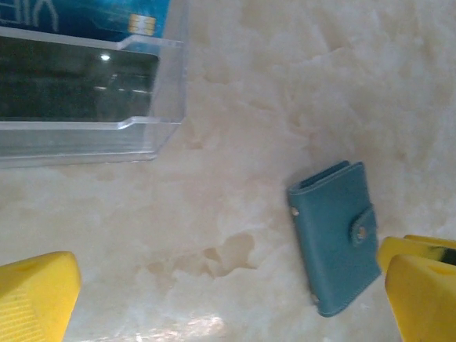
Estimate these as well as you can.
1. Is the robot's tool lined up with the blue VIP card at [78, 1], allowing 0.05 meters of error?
no
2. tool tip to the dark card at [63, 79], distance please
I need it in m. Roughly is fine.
0.10 meters
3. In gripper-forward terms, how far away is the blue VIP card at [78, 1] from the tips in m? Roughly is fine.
0.06 meters
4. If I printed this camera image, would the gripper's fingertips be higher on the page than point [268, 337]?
yes
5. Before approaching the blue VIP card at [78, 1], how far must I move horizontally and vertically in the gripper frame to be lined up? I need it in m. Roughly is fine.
left 0.06 meters and up 0.07 meters
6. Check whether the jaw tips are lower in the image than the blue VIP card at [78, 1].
yes
